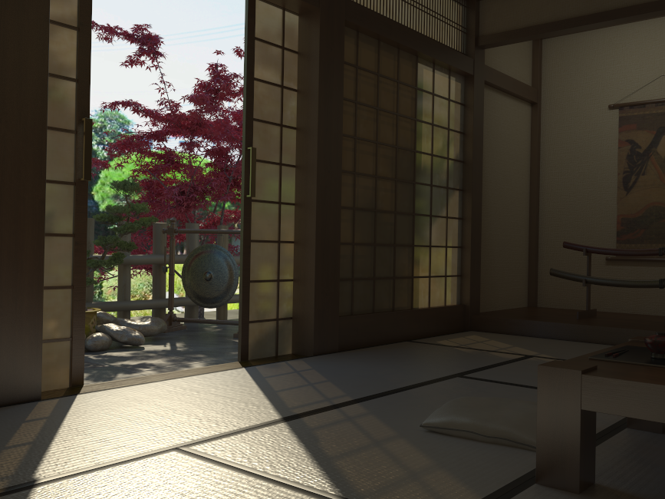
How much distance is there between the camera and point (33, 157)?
2935 mm

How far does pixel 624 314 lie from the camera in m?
6.32

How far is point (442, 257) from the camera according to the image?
574 centimetres

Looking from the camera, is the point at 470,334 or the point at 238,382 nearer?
the point at 238,382

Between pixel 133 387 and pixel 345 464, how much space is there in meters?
1.49

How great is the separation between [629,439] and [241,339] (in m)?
2.32

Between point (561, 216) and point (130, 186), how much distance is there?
164 inches

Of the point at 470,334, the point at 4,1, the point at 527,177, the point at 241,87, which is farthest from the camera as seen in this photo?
the point at 241,87

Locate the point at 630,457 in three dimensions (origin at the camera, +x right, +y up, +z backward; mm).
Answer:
(1004, -698, -2287)

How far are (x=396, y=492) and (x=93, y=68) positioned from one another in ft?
30.8

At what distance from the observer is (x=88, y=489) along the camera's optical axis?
189cm

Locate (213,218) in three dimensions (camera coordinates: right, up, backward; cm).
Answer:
(-153, 40, -878)

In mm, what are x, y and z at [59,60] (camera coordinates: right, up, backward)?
(-1296, 898, -3232)

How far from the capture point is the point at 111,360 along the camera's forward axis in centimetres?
466

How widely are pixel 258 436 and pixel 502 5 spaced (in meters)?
4.70

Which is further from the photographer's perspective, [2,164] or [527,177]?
[527,177]

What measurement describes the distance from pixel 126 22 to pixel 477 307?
7167 mm

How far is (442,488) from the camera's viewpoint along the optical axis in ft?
6.40

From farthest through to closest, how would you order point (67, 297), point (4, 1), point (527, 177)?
1. point (527, 177)
2. point (67, 297)
3. point (4, 1)

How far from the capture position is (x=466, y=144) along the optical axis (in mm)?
5953

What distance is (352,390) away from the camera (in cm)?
329

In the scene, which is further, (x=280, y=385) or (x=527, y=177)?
(x=527, y=177)

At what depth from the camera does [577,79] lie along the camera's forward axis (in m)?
6.78
